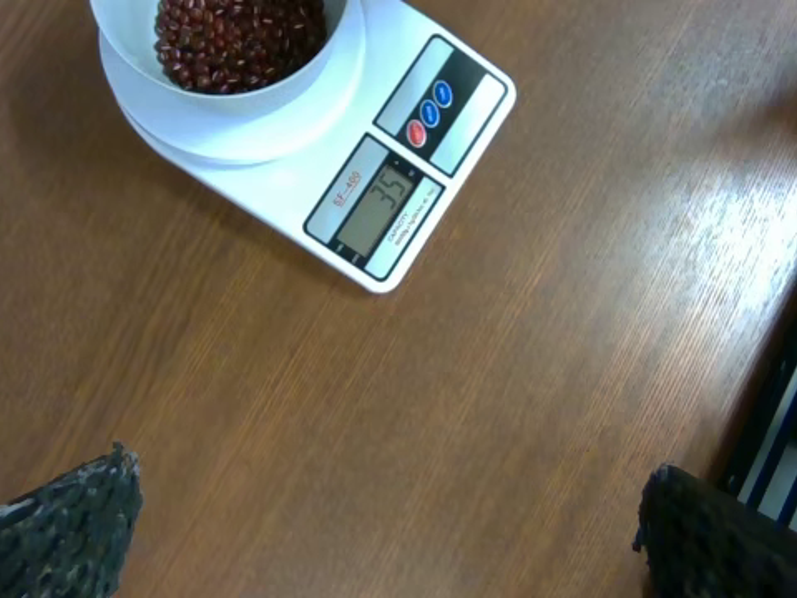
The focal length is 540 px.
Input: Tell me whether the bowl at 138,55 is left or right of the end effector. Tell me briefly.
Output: Relative to the end effector, the bowl at 138,55 falls on the left.
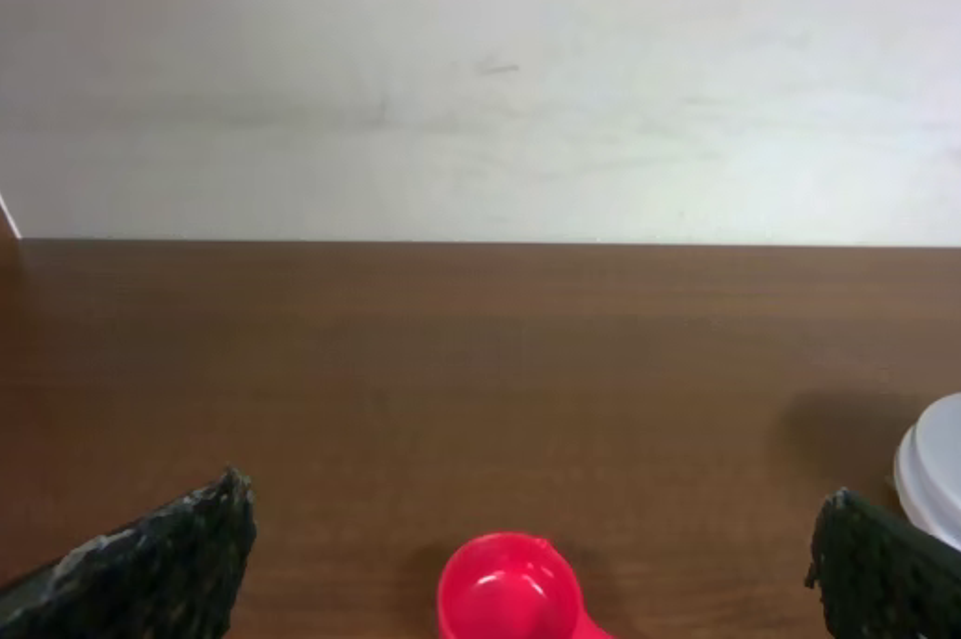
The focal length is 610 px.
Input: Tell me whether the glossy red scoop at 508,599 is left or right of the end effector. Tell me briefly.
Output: Relative to the end effector, the glossy red scoop at 508,599 falls on the left.
